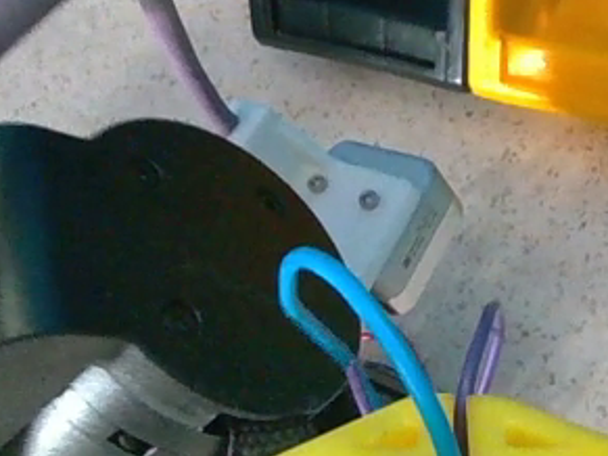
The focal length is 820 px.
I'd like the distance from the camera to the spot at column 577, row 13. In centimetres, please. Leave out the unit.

35.5

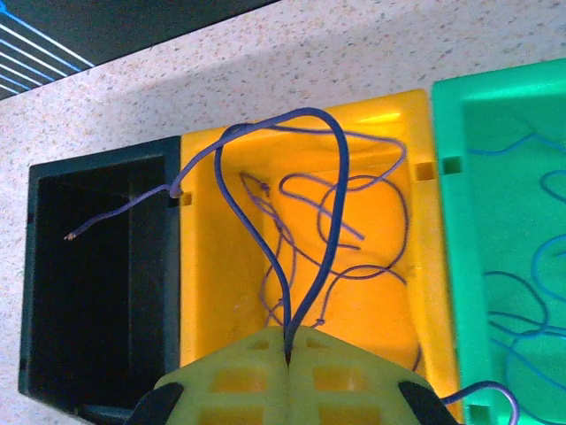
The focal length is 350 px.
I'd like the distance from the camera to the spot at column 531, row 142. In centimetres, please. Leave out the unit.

17.3

